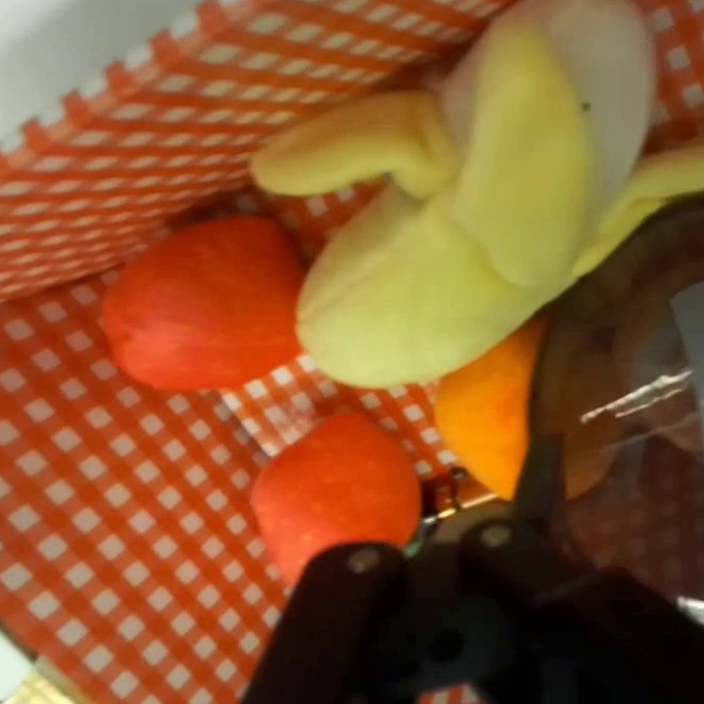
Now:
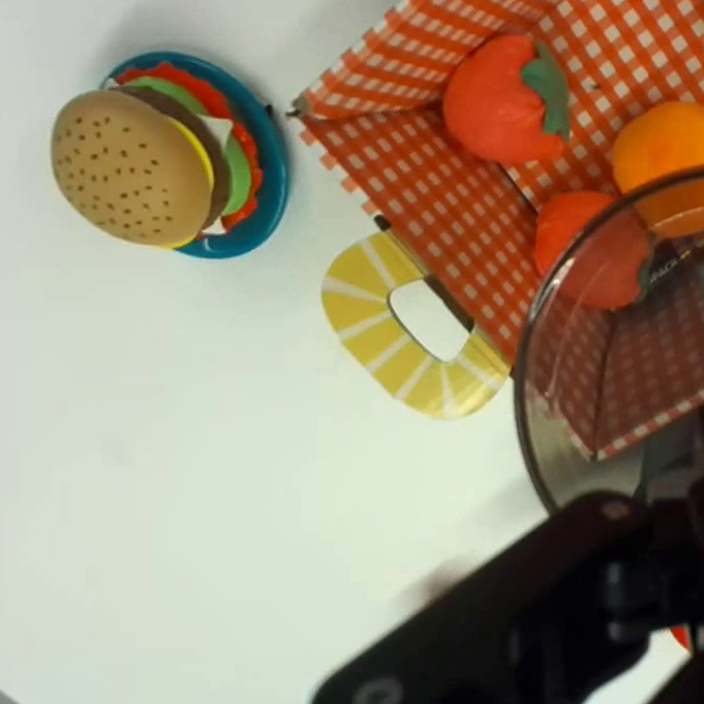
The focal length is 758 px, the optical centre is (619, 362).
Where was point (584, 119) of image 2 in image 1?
hidden
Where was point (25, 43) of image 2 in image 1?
out of view
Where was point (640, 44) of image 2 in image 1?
hidden
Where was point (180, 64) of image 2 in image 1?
out of view
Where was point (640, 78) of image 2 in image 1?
hidden
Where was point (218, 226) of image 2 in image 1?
out of view
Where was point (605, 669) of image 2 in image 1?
on the gripper
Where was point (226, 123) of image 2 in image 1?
out of view
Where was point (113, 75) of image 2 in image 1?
out of view
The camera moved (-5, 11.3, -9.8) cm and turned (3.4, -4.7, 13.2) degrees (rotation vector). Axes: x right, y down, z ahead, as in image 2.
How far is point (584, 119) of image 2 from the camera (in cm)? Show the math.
Same point in image 1: hidden, so can't triangulate
Depth by eye ≈ 33.5 cm
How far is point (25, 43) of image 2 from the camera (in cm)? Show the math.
Same point in image 1: out of view, so can't triangulate
Depth by eye ≈ 35.9 cm
